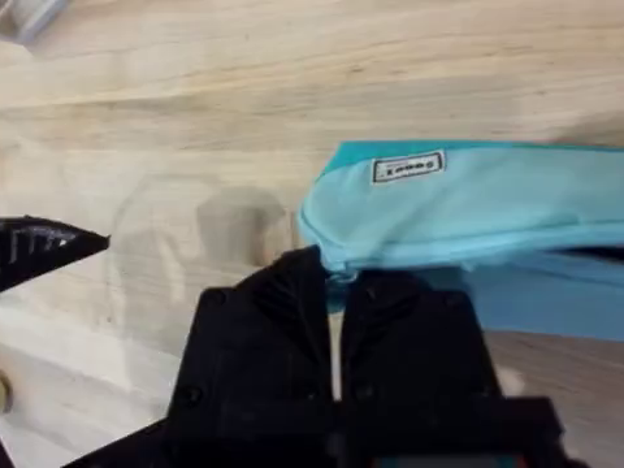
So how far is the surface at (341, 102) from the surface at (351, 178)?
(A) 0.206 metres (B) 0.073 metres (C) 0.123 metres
C
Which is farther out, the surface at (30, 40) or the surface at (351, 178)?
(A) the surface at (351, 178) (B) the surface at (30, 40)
B
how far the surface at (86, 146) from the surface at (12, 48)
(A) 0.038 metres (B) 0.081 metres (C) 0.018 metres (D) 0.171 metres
D
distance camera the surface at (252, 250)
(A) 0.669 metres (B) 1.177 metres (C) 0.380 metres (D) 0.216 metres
C
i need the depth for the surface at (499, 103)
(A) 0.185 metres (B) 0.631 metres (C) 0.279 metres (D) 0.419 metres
C
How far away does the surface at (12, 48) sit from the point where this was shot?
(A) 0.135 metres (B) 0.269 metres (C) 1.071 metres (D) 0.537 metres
D
